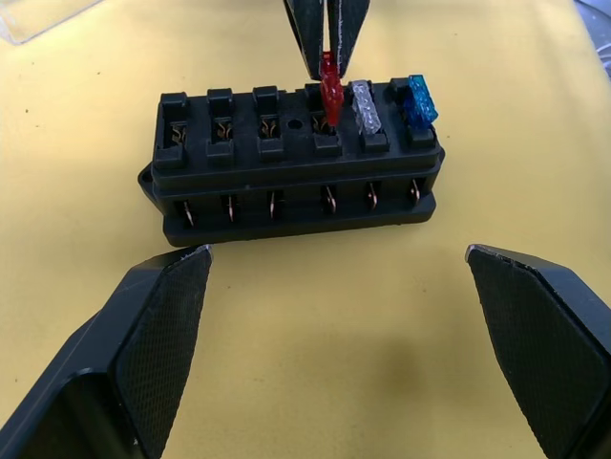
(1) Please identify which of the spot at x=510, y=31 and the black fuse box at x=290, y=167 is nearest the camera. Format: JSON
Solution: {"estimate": "black fuse box at x=290, y=167"}
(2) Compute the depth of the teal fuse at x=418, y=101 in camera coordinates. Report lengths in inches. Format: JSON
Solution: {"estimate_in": 4.7}
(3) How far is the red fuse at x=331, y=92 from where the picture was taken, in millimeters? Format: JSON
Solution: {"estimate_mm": 116}
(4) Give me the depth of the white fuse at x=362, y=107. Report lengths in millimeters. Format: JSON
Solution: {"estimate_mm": 123}
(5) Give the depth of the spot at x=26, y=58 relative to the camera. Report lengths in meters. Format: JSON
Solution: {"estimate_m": 0.184}
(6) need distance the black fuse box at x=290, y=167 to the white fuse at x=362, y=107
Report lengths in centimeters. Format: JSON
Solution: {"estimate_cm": 3.2}
